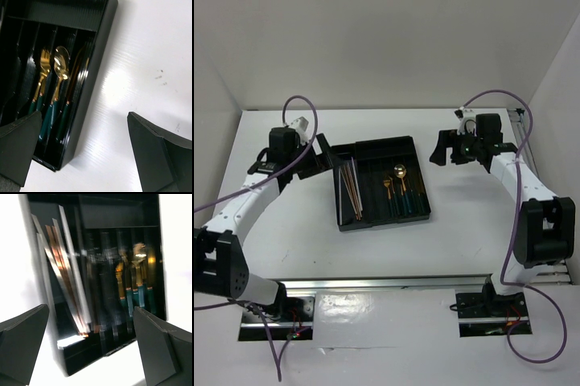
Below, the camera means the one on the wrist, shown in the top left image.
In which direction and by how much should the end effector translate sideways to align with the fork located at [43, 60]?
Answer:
Just about 8.8 cm to the left.
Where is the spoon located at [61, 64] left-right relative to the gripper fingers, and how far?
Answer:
Roughly 4.7 cm to the left.
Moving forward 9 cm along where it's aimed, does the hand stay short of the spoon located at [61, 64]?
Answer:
yes
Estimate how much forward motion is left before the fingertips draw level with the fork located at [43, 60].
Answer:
17.1 cm along the approach axis.
